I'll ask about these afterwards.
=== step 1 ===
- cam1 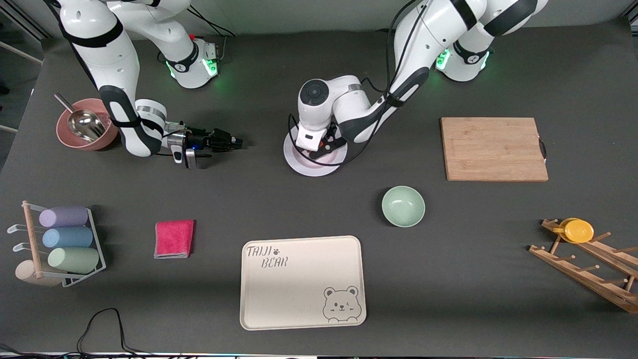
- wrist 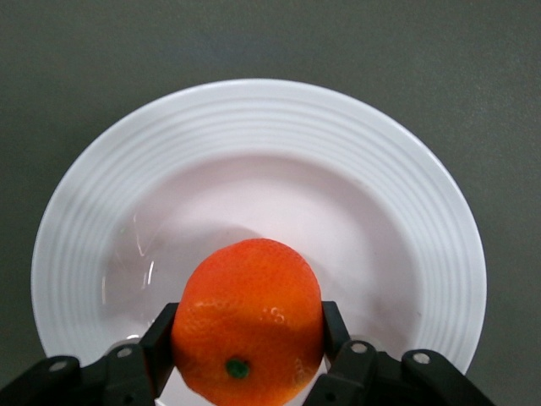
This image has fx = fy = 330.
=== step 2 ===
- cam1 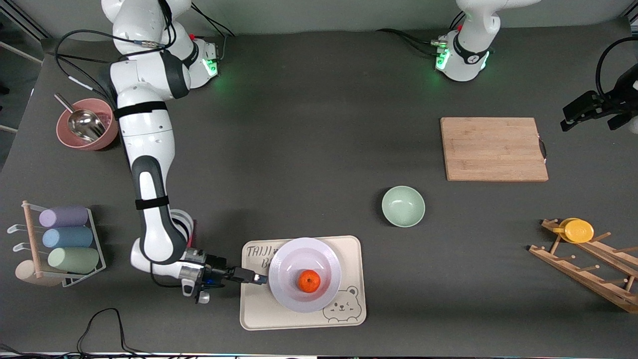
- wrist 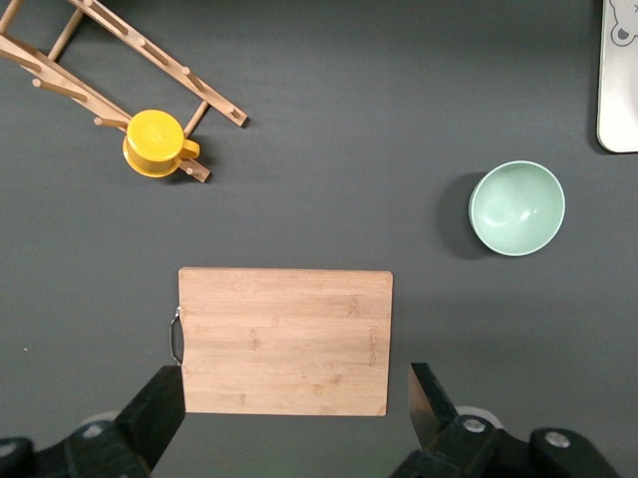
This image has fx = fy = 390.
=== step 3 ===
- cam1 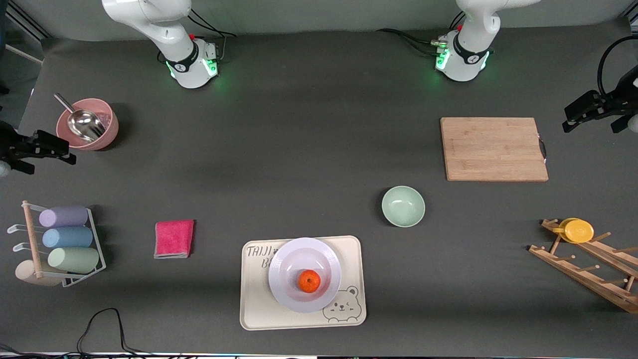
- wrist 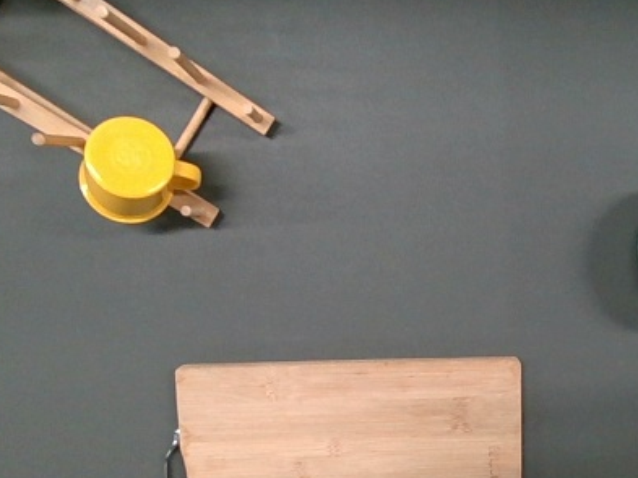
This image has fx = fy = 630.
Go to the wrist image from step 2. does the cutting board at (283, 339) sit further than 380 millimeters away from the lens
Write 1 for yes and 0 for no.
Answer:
1
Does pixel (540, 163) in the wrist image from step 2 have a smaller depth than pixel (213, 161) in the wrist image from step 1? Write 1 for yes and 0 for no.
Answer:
0
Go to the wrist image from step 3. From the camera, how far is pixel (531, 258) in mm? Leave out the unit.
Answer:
581
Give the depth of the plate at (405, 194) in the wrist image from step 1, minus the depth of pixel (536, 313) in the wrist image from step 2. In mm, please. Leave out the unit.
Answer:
-473
